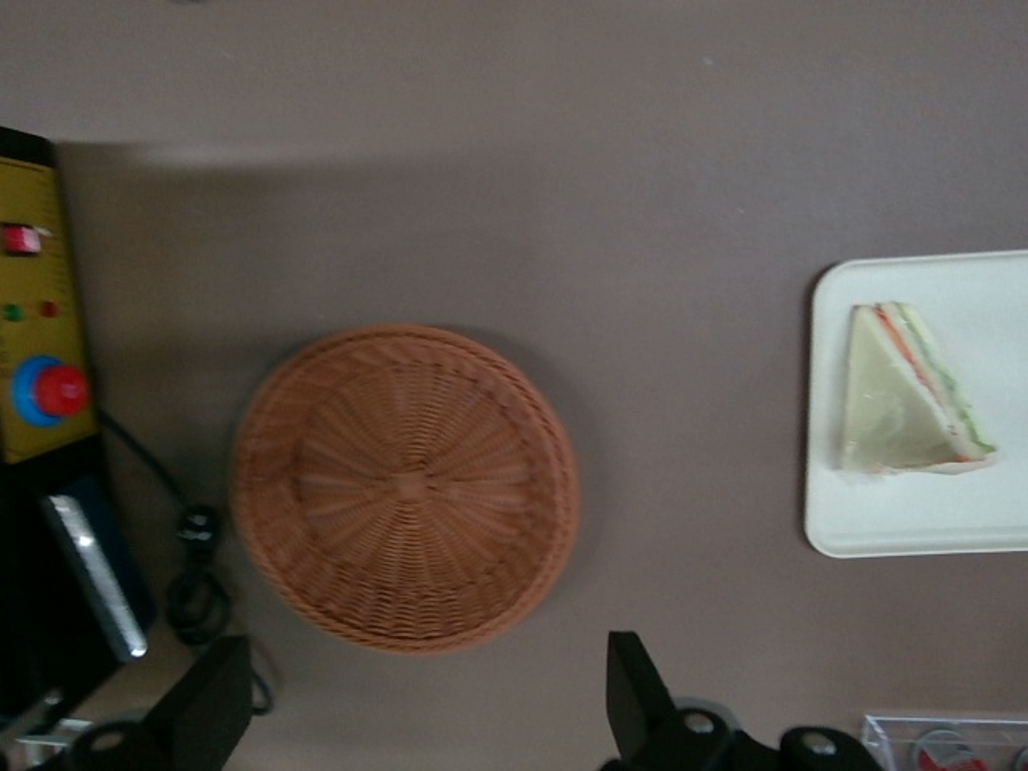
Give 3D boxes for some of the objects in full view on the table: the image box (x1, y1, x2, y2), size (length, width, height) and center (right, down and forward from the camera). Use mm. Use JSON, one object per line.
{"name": "brown wicker basket", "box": [233, 326, 578, 654], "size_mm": [286, 283, 55], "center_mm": [-92, 90, 550]}

